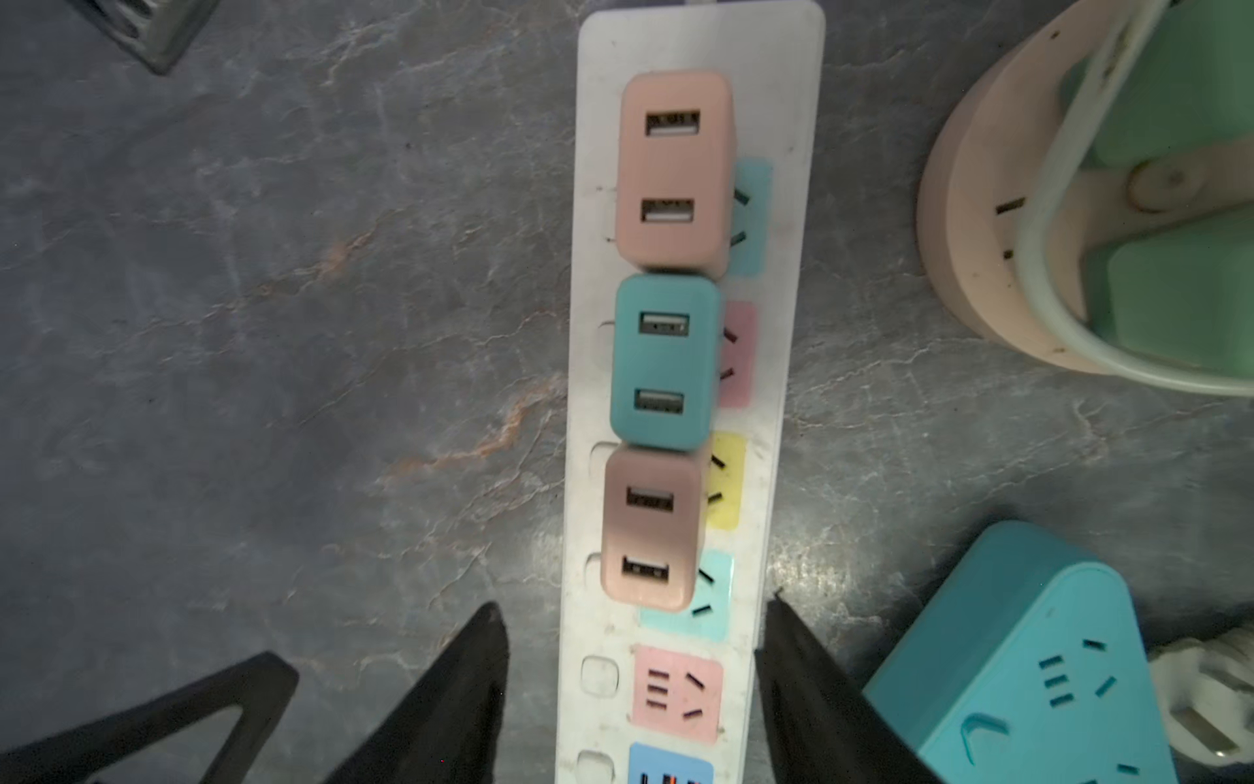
the teal socket block seen at 668,308 how wide
In centimetres, please. Round it. ~3 centimeters
Could you tell me how far apart the teal socket block seen at 668,308 and the white power strip seen at 759,42 really are? In centimetres, please. Round it. ~9 centimeters
Please tell me the depth of the teal socket block seen at 668,308 as seen from the camera. In centimetres, please. Round it. ~11 centimeters
depth from camera for the white power strip
In centimetres, please. Round it. ~14 centimeters
